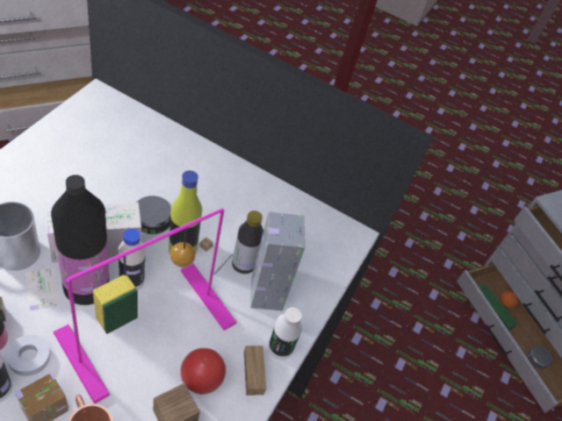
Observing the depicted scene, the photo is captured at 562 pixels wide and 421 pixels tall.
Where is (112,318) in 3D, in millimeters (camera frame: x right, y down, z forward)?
(-269, 173, 1018)

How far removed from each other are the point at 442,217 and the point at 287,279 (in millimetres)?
1782

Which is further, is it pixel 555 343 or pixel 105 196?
pixel 555 343

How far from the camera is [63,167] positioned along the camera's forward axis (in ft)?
4.657

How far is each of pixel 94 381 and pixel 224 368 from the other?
0.228 m

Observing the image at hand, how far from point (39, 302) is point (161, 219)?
11.28 inches

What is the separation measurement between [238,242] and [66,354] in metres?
0.378

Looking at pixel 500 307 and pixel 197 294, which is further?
pixel 500 307

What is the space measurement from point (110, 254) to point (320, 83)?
1.792ft

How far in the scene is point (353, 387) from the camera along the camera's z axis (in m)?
2.243

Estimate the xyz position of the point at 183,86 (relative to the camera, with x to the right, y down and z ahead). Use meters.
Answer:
(-0.224, -0.287, 1.471)

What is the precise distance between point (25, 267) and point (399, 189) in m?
0.770

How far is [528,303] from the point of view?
2.441 m

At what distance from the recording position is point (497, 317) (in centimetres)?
242.6

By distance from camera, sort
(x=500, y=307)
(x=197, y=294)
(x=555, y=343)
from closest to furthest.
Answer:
(x=197, y=294) → (x=555, y=343) → (x=500, y=307)

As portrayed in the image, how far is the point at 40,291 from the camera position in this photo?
4.000ft

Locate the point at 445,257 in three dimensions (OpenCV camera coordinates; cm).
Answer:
(69.4, 19.8, 268.9)

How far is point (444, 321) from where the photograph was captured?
8.153ft

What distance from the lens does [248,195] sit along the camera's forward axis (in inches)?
57.62

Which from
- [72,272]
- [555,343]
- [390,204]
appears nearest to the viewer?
[72,272]

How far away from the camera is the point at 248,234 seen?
48.53 inches

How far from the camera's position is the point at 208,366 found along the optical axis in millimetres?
1106

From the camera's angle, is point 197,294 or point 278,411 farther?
point 278,411
